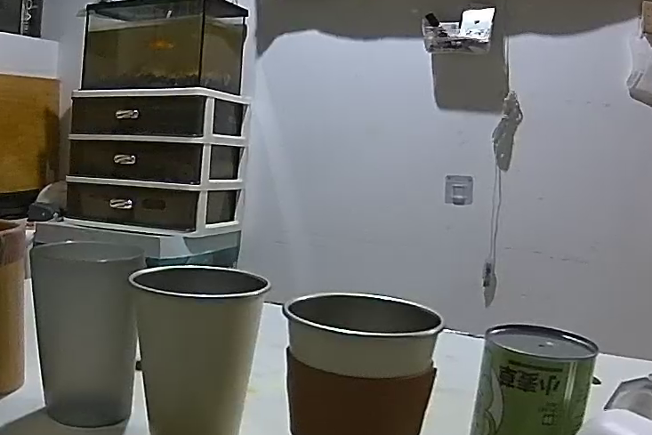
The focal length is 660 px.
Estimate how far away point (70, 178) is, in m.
1.384
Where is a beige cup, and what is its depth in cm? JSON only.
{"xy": [197, 361], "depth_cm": 36.9}
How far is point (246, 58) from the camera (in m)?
1.405
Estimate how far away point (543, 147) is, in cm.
115.3
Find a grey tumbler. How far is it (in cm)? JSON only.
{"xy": [84, 333], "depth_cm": 40.7}
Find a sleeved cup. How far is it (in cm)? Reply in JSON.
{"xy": [357, 403], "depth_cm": 31.2}
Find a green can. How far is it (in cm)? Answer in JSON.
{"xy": [536, 398], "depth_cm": 35.0}
